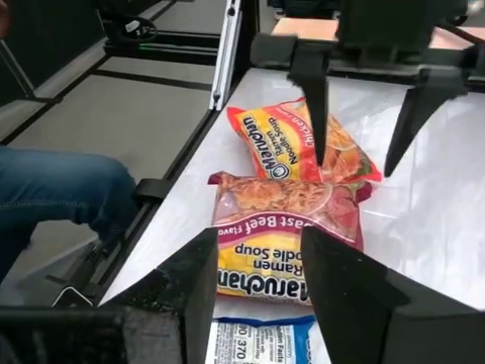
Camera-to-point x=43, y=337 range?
approximately 0.035 metres

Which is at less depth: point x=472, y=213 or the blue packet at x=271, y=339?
the blue packet at x=271, y=339

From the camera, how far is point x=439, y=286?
approximately 0.267 metres

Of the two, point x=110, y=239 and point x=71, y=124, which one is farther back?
point x=71, y=124

